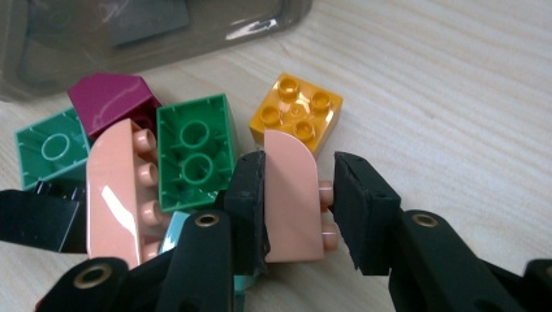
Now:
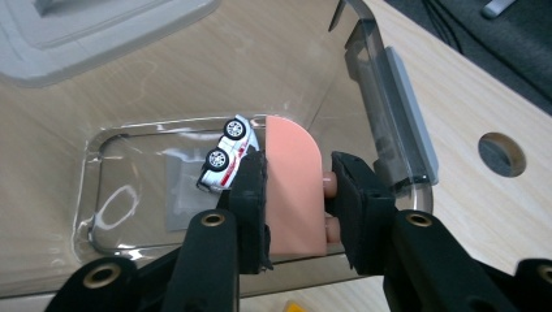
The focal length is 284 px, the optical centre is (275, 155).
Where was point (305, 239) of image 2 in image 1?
moved
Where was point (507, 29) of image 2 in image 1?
out of view
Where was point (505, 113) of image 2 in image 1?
out of view
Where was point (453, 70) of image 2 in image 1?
out of view
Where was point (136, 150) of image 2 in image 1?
out of view
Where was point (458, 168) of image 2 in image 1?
out of view
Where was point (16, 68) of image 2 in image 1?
out of view
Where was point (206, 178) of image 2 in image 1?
out of view
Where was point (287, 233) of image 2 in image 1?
moved
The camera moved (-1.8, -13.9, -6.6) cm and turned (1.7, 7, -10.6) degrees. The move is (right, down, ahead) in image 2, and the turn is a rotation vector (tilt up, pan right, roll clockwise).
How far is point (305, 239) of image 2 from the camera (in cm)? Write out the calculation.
Same point in image 1: it moved, so can't triangulate
Depth ≈ 8.7 cm
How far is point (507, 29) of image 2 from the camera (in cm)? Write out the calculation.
Same point in image 1: out of view, so can't triangulate
Depth ≈ 129.2 cm
